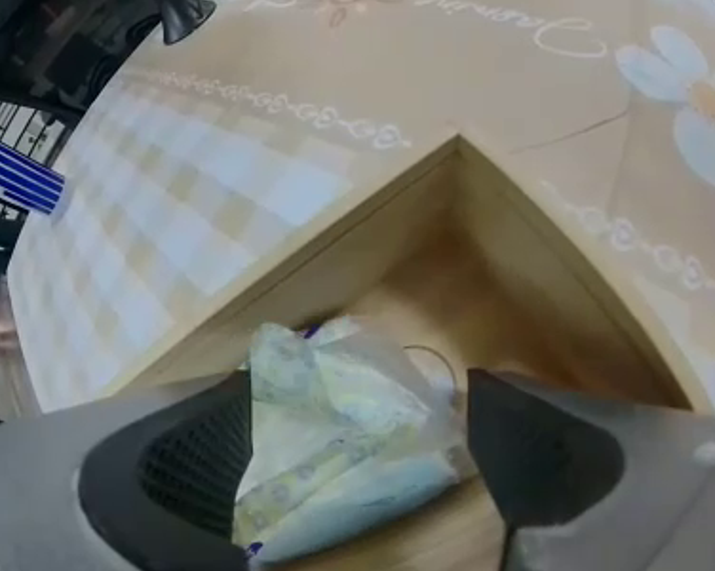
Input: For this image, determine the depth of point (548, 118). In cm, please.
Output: 13.9 cm
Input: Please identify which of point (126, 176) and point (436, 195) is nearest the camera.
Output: point (436, 195)
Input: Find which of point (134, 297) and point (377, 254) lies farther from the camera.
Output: point (134, 297)
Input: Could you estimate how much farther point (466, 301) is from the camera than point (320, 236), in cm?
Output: 6.0 cm
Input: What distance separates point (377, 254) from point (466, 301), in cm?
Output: 5.8 cm
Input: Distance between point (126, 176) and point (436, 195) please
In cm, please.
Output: 31.6 cm
